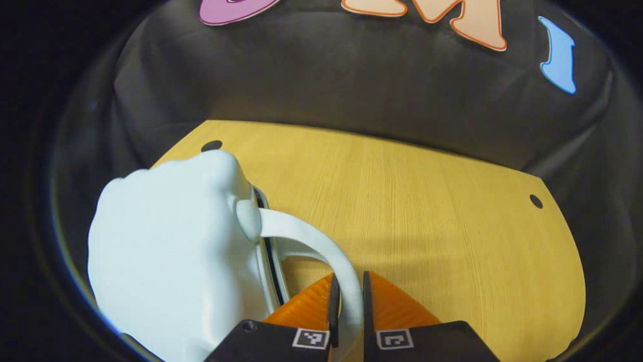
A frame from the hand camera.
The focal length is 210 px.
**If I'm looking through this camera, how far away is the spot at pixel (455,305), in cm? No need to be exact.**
18

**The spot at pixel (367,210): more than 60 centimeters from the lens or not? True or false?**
false

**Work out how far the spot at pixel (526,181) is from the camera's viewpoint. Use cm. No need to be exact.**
37

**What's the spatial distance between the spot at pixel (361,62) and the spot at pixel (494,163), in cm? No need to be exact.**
45

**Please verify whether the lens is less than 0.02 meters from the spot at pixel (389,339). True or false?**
false

